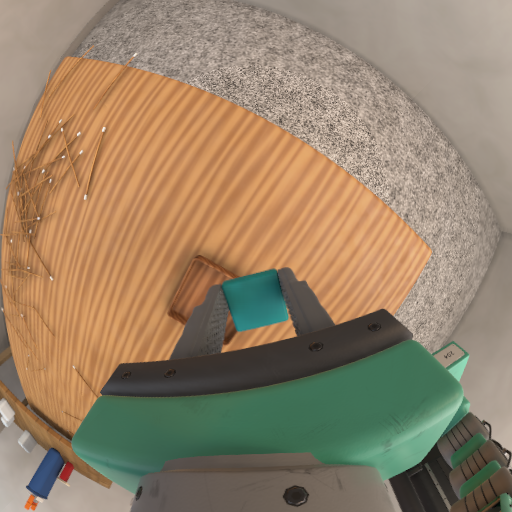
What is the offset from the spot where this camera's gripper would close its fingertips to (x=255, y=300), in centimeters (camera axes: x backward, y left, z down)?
(0.5, -0.2, 0.9)

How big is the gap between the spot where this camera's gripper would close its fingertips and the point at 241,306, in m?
0.017

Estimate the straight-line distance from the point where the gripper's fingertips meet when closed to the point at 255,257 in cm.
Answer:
22.3

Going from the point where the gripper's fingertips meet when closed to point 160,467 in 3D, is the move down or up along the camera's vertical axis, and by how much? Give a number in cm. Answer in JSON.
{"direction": "down", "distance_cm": 2.0}

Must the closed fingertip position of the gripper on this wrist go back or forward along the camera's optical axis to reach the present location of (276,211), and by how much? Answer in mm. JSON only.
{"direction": "forward", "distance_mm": 202}

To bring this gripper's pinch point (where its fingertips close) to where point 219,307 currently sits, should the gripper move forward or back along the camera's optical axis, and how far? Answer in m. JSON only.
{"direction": "back", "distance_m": 0.029}

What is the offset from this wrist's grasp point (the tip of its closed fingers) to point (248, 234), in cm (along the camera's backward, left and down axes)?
(-21.1, 1.1, -6.7)

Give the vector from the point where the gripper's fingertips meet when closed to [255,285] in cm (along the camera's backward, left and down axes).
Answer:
(0.9, -0.2, -0.4)

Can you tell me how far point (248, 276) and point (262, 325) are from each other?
4.6 centimetres

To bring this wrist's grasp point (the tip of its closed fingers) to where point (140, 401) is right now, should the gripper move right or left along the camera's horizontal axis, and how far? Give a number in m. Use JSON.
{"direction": "left", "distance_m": 0.033}

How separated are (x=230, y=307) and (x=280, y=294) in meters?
0.043

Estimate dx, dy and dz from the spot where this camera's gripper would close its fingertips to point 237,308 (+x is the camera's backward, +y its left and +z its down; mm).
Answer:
(4, 13, 16)

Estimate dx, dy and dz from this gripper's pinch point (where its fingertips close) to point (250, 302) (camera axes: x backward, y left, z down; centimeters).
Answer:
(0.5, 0.2, 1.0)

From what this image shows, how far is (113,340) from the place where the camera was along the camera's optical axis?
44.9 cm

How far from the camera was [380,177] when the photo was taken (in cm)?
105.4

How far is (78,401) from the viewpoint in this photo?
20.92 inches

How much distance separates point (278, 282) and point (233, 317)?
4.9 cm

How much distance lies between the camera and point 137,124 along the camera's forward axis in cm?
33.4

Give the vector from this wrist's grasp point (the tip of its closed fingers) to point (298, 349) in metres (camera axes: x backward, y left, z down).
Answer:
(0.119, -0.016, 0.001)

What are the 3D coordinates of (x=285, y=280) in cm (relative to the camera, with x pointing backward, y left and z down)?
(-15.2, -2.1, 1.7)
